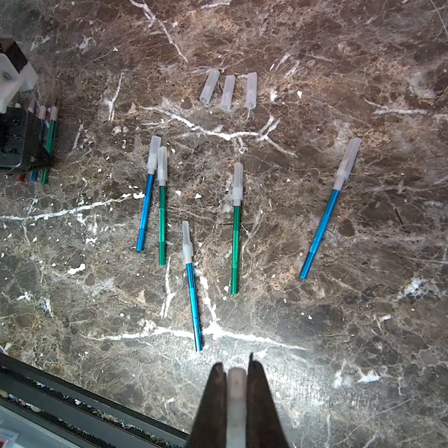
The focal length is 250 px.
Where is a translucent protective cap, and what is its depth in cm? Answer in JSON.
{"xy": [352, 151], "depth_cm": 26.0}
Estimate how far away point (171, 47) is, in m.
0.352
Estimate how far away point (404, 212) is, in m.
0.250
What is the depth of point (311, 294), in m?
0.266
